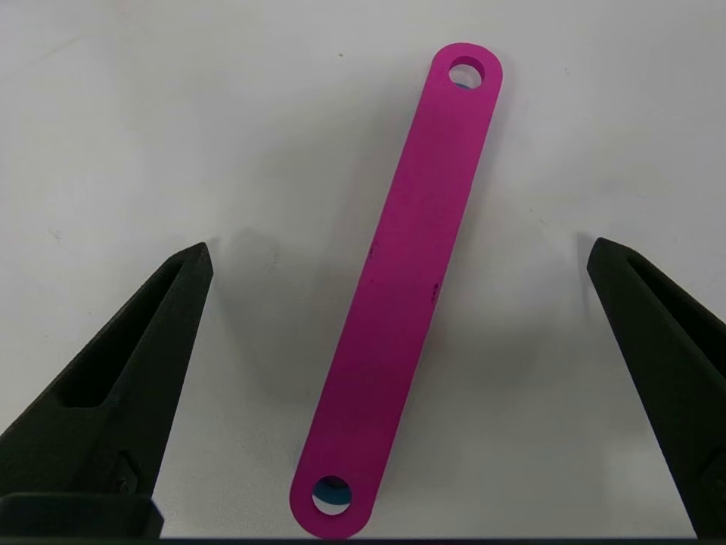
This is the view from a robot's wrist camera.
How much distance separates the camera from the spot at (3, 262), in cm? It's about 13.9 cm away.
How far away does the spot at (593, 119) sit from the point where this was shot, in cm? Approximately 14.6 cm.
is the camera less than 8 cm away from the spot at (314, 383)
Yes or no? no
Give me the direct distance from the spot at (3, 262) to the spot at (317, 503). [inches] Looks like 4.4 in.
